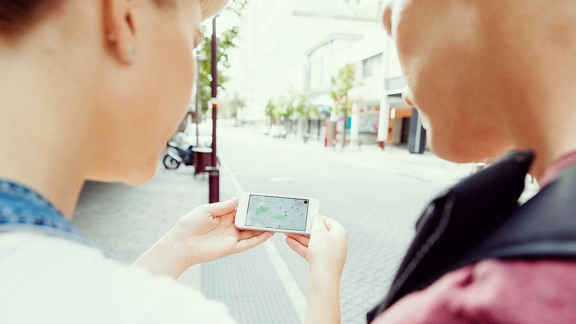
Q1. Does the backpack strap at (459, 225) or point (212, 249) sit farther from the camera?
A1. point (212, 249)

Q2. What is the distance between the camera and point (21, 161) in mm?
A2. 416 millimeters

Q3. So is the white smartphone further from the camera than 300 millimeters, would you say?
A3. yep

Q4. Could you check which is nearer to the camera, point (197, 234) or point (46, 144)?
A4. point (46, 144)

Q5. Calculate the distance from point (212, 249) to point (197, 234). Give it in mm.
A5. 31 millimeters

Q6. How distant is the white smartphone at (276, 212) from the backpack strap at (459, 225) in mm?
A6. 337 millimeters

